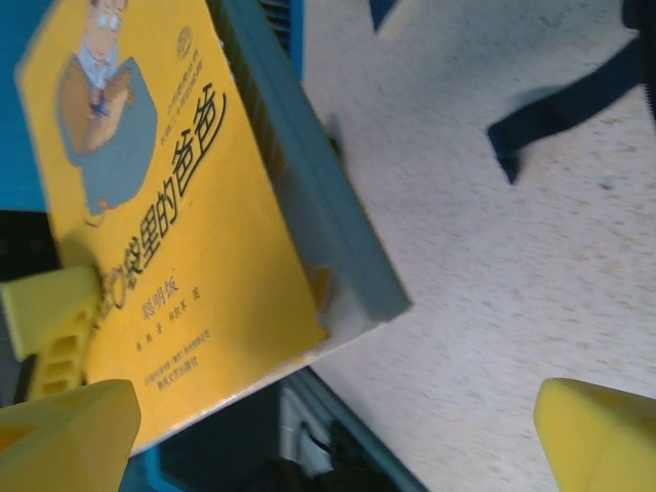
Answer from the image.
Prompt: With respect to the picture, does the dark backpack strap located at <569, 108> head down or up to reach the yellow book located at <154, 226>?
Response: down

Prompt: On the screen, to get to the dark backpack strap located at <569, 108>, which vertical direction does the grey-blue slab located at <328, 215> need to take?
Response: up

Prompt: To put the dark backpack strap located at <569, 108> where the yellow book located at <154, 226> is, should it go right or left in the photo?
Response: left

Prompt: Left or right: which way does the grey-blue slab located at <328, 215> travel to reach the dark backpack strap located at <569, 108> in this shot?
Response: right

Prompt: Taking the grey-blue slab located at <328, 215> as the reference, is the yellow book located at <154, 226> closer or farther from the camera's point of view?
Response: farther

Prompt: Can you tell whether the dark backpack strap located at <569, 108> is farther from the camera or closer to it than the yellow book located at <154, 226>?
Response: farther

